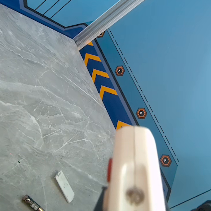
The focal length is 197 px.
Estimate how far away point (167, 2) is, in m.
0.814
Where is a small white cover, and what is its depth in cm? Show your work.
Location: (64, 186)
Opposite edges: (57, 172), (72, 200)
Size in pixels = √((72 − 57)² + (200 − 172)²) = 32 px
Physical size ≈ 6.4 cm
Depth = focal length × physical size / size in pixels = 197 × 6.4 / 32 = 39.4 cm
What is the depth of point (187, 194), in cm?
73.8
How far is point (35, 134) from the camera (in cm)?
42.2
